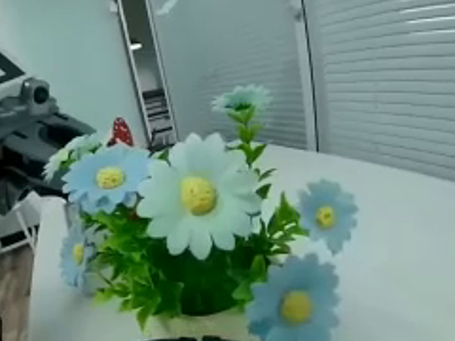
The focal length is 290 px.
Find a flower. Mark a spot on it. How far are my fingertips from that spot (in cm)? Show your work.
Where the fingertips would meet: at (186, 334), depth ≈ 10.7 cm
Flower: at (198, 203), depth ≈ 8.5 cm
Forward = object depth - fingertip depth = 8.5 - 10.7 = -2.2 cm
Right of the fingertips ≈ 0.5 cm
Down from the fingertips ≈ -5.2 cm
Total distance = sqrt(forward^2 + right^2 + down^2) = sqrt((-2.2)^2 + 0.5^2 + (-5.2)^2) = 5.7 cm
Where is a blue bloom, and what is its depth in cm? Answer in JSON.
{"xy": [328, 209], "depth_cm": 13.6}
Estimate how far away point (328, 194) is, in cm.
13.7
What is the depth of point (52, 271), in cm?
36.3
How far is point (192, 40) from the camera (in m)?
1.158
